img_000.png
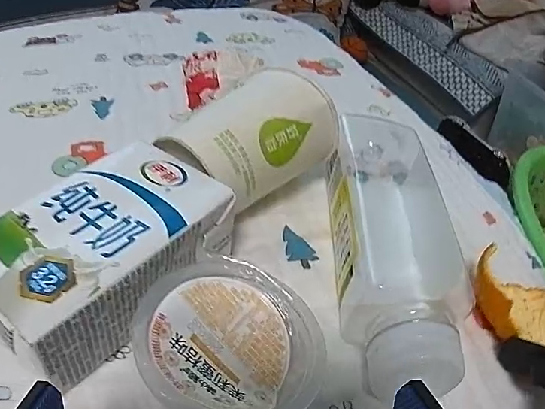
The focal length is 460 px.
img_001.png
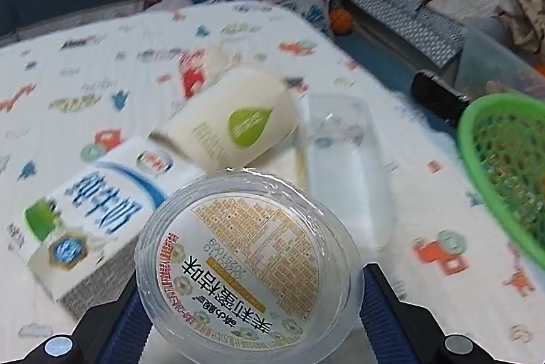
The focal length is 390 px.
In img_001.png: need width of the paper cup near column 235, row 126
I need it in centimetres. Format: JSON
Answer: {"answer_cm": 5.5}
